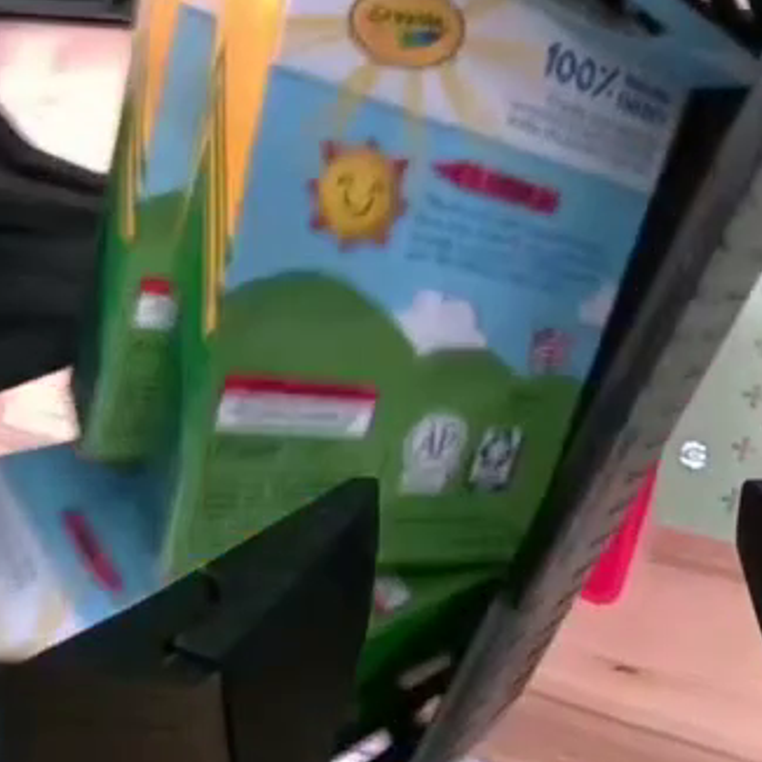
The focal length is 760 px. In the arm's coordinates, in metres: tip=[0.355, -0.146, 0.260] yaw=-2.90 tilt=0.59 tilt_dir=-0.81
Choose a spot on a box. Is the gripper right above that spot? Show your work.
Box: pixel (359, 282)
Where the gripper would land: (577, 506)
Error right in the picture ≈ -0.025 m
Error up in the picture ≈ 0.031 m
Picture right, in the arm's axes = (cos(yaw), sin(yaw)) = (cos(-2.90), sin(-2.90)) = (-0.971, -0.239)
Picture up, in the arm's axes = (-sin(yaw), cos(yaw)) = (0.239, -0.971)
Move = error right * picture right + error up * picture up = -0.025 * (-0.971, -0.239) + 0.031 * (0.239, -0.971) = (0.032, -0.024) m
Goal = tip + move = (0.355, -0.146) + (0.032, -0.024) = (0.387, -0.170) m
Length of the move = sqrt(0.032^2 + (-0.024)^2) = 0.040 m
Lined up (within 0.02 m)? 0.040 >= 0.02, so no
